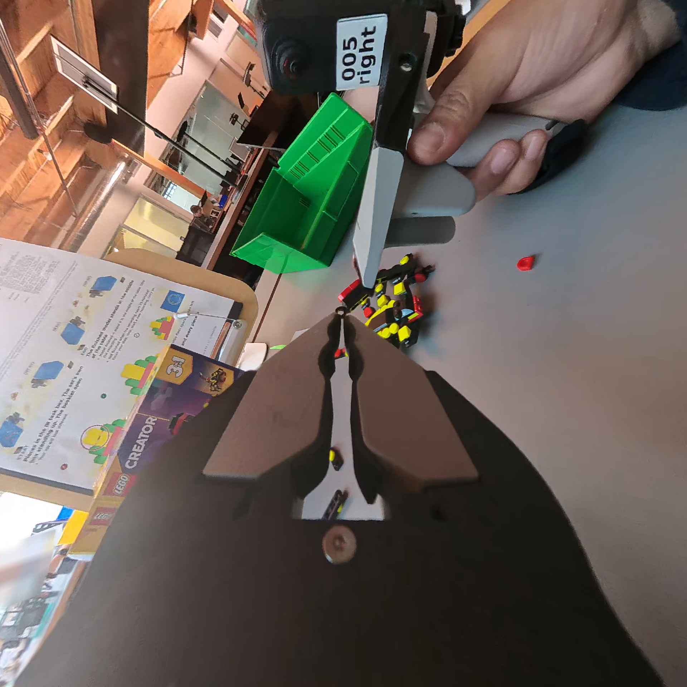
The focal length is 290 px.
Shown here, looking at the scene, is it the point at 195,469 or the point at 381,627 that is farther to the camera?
the point at 195,469

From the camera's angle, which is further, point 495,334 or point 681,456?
point 495,334

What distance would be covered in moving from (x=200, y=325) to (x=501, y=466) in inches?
17.07

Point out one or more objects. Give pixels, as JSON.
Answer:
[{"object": "tiny dark ring", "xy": [340, 310]}]

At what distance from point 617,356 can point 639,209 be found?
7.8 centimetres

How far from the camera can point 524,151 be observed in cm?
16.5

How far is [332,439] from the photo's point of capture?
25.6cm

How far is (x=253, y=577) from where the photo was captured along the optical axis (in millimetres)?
46

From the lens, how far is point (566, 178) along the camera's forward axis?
0.589ft

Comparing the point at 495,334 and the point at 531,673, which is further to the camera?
the point at 495,334

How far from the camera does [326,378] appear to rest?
0.341 feet

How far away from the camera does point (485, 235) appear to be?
0.699ft

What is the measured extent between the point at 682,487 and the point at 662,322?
63mm

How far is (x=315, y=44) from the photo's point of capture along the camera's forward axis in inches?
6.83

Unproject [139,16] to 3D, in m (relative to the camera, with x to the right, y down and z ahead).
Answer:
(-2.566, -4.112, 3.630)

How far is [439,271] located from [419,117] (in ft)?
0.357

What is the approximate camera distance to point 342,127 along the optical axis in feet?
1.387

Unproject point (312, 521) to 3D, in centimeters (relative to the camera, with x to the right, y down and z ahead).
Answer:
(-0.6, 3.3, 5.3)
